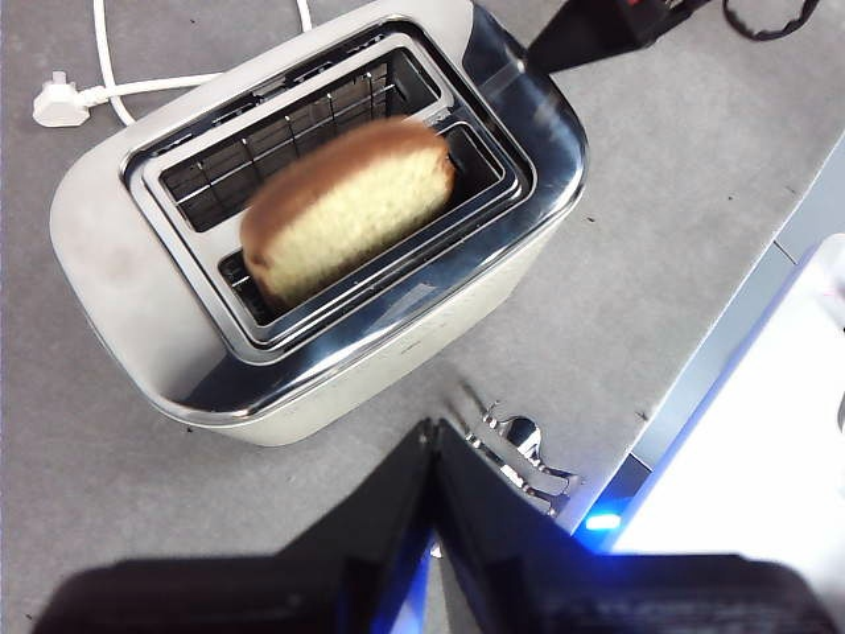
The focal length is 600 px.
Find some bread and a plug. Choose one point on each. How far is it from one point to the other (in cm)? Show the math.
Bread: at (365, 190), depth ≈ 26.3 cm
Plug: at (60, 106), depth ≈ 45.8 cm
Offset in the image plane ≈ 27.5 cm
Depth offset = 45.8 - 26.3 = 19.5 cm
Straight-line distance = sqrt(offset in the image plane^2 + depth offset^2) = sqrt(27.5^2 + 19.5^2) = 33.7 cm
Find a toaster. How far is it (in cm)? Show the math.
Pixel: (145, 214)
Edges: (109, 348), (548, 77)
Size in the image = sqrt((548 - 109)^2 + (348 - 77)^2) = 516 px
Physical size ≈ 24.7 cm
Distance = focal length * physical size / size in the image = 600 * 24.7 / 516 = 28.7 cm
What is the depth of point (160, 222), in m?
0.270
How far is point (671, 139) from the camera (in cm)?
52.6
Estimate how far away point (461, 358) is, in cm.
45.7
